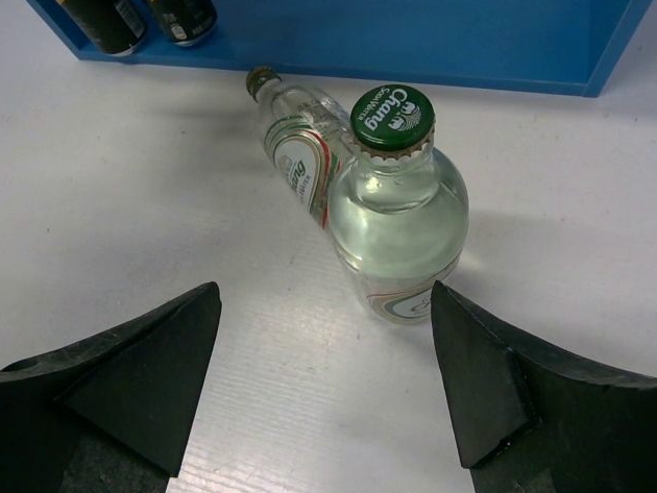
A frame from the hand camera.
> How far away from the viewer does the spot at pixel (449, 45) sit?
about 13.8 inches
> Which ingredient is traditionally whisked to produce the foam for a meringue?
Egg whites
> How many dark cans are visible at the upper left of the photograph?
Two cans
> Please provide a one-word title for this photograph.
Bottles
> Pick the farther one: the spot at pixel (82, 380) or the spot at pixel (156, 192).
the spot at pixel (156, 192)
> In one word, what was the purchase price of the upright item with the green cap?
Indeterminable
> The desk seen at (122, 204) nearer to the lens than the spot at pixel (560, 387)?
no
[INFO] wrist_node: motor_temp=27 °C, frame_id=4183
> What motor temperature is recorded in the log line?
The recorded motor temperature is 27 °C.
